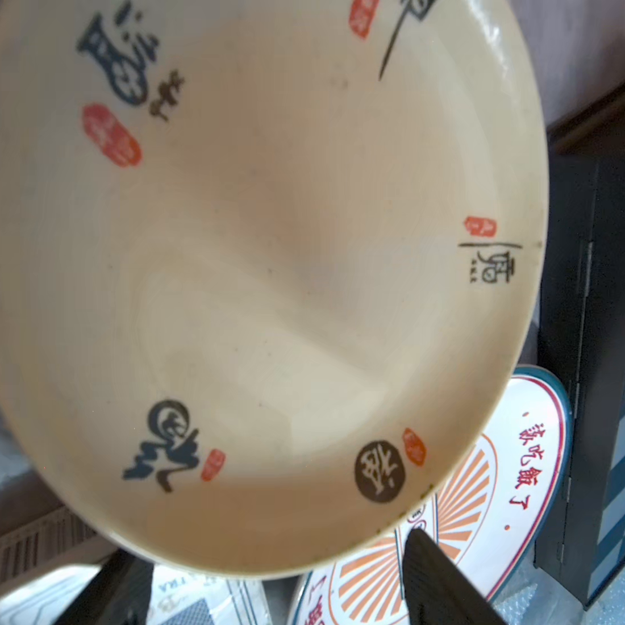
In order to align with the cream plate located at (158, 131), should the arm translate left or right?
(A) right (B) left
B
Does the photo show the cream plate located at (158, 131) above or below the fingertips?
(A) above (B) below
A
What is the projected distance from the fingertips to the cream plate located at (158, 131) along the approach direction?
0.8 in
